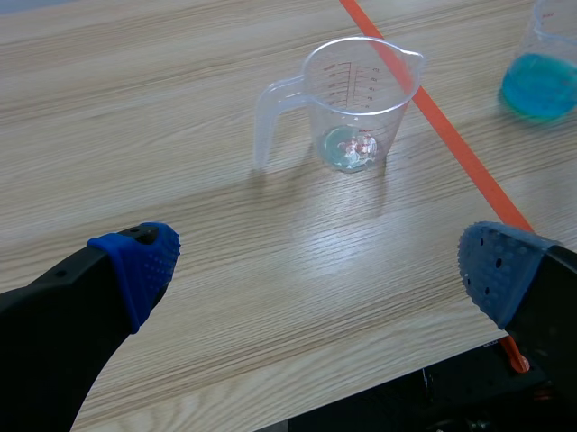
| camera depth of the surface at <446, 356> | 25.3 centimetres |
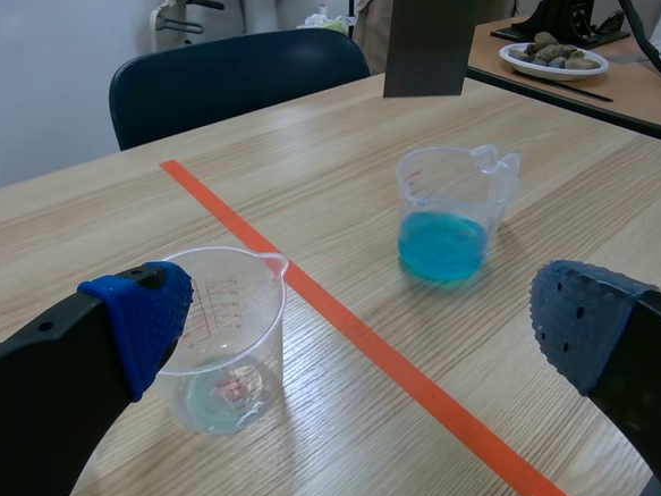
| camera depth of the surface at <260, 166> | 53.3 centimetres |
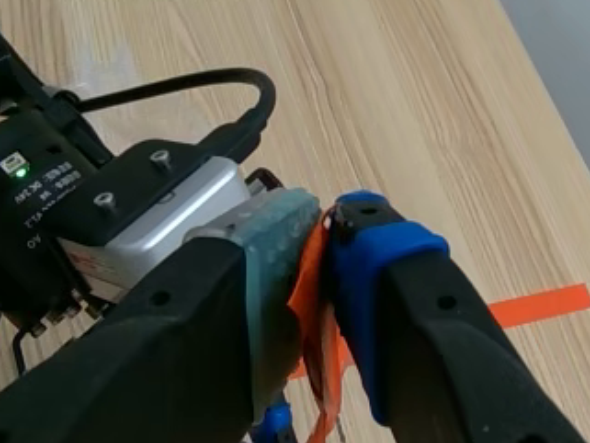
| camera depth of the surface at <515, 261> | 52.5 centimetres |
